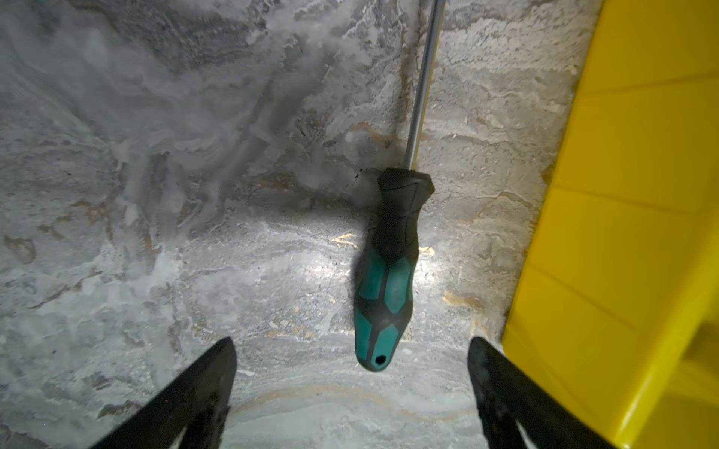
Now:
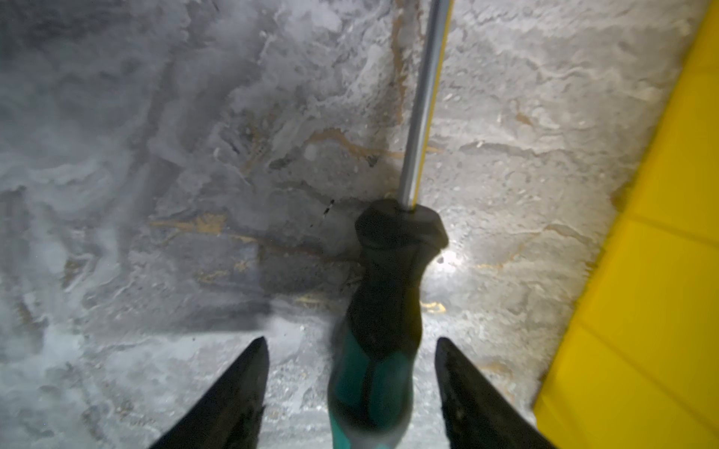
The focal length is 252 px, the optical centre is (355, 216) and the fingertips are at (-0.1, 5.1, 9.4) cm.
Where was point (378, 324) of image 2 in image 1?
[391, 239]
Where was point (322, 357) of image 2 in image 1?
[347, 288]
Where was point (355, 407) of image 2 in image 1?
[375, 299]
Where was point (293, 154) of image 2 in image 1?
[338, 138]
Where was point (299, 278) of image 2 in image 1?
[335, 224]
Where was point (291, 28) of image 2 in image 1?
[343, 63]
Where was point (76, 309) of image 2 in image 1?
[182, 240]
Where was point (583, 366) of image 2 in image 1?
[531, 295]
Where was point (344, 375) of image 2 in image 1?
[368, 281]
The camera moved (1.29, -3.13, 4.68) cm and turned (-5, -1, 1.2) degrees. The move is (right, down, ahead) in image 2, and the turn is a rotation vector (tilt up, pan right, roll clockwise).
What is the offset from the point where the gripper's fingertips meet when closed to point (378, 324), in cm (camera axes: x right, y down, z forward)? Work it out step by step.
Match in image 1: (391, 239)
Lens distortion: small
Without the rotation = (391, 239) rotated by (5, 1, -1.2) degrees = (396, 216)
Shift in y = 216 - 324 = -108 px
Pixels from centre = 216 - 216 = 0 px
Depth = (focal length * move down - pixels from centre * move ahead) / shift = (252 * (-3.13) - 0 * 4.68) / (-108) = (-788.76 - 0) / (-108) = -788.76 / (-108) = 7.3 cm
Right of the camera: about 0.7 cm
Down from the camera: about 2.9 cm
From the fingertips = (right, down, depth) - fingertips = (0.7, 2.9, 7.3) - (-0.1, 5.1, 9.4) = (0.8, -2.2, -2.1) cm
Is that point where the fingertips would close? no
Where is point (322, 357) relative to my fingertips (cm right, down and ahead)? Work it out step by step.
Match in image 1: (347, 288)
Lens distortion: small
Without the rotation = (347, 288) rotated by (5, 1, -1.2) degrees = (353, 265)
Shift in y = 265 - 357 = -92 px
Pixels from centre = 265 - 216 = 49 px
Depth = (focal length * move down - pixels from centre * move ahead) / shift = (252 * (-3.13) - 49 * 4.68) / (-92) = (-788.76 - 229.32) / (-92) = -1018.08 / (-92) = 11.1 cm
Right of the camera: about -1.5 cm
Down from the camera: about 5.9 cm
From the fingertips = (right, down, depth) - fingertips = (-1.5, 5.9, 11.1) - (-0.1, 5.1, 9.4) = (-1.4, 0.8, 1.7) cm
Is that point where the fingertips would close? maybe
